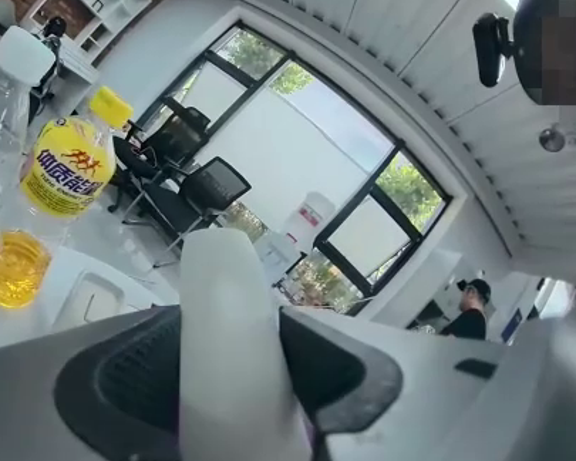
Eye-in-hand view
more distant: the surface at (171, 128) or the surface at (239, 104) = surface at (239, 104)
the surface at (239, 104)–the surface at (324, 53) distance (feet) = 3.8
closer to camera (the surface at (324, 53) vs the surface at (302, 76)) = surface at (324, 53)
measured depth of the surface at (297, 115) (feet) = 7.7
